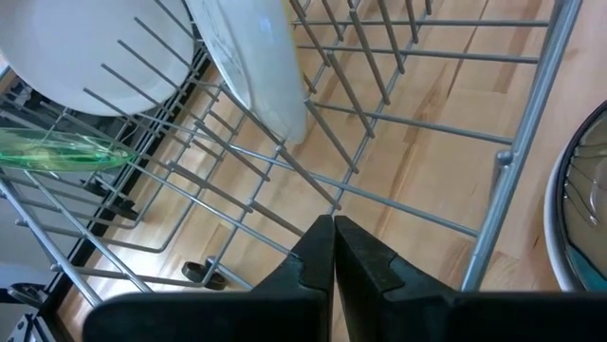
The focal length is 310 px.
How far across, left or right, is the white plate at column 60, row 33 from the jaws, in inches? From here, 11.2in to the left.
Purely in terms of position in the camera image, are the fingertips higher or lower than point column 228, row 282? The fingertips are higher in the camera image.
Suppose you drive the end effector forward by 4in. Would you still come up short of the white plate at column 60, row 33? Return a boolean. true
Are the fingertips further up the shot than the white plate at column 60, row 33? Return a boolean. False.
